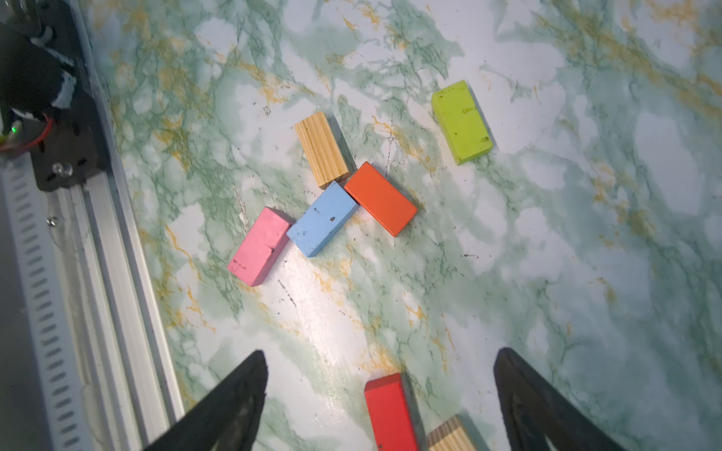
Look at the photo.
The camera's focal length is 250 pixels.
In this image, the red block sits on the gripper's right.
Moving straight along its axis, the tool tip reaches the level of the red block after 4.9 centimeters.
Aiming the end effector at the red block requires, in the camera image, a move down.
